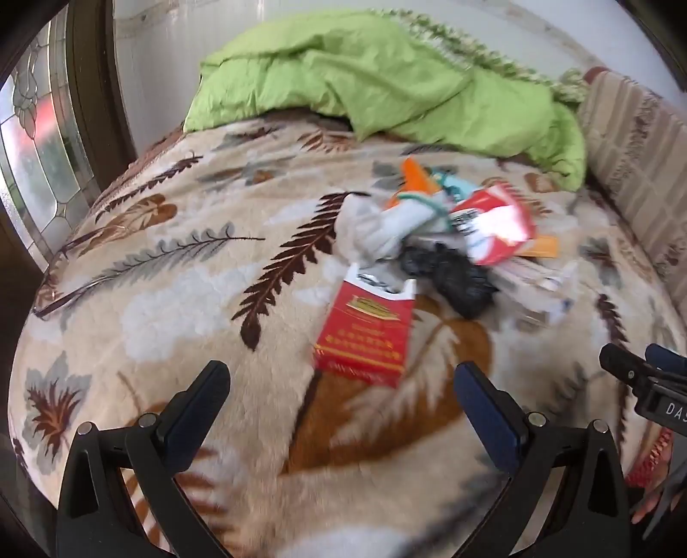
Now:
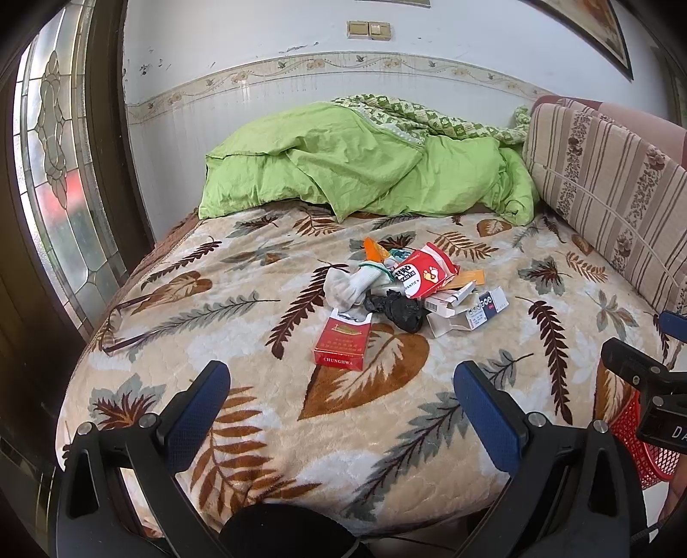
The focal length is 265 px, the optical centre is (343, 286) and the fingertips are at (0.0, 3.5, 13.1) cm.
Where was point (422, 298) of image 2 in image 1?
[489, 267]
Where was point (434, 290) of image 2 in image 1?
[507, 256]
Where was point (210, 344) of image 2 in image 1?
[152, 310]
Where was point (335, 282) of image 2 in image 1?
[357, 219]
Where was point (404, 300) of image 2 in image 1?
[466, 266]
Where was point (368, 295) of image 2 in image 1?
[406, 247]
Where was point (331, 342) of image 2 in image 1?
[346, 334]
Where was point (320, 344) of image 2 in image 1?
[327, 337]
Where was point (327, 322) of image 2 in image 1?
[340, 289]
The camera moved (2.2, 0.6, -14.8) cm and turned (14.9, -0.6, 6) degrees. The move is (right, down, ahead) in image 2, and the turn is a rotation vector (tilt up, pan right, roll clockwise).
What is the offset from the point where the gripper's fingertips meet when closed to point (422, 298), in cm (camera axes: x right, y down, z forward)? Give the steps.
Same point in image 1: (489, 267)
Lens distortion: too large to triangulate
Estimated depth ~ 34.9 cm
Right of the camera ~ 10.8 cm
Down from the camera ~ 1.7 cm
From the fingertips = (right, down, depth) - fingertips = (10.8, 1.7, 34.9) - (0.0, 3.5, 13.1) = (10.8, -1.8, 21.8) cm
Between the fingers? no
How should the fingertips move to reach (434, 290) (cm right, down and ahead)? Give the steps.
Same point in image 1: (507, 256)
Lens distortion: too large to triangulate
Estimated depth ~ 35.3 cm
Right of the camera ~ 12.7 cm
Down from the camera ~ 0.6 cm
From the fingertips = (right, down, depth) - fingertips = (12.7, 0.6, 35.3) - (0.0, 3.5, 13.1) = (12.7, -2.9, 22.2) cm
Between the fingers? no
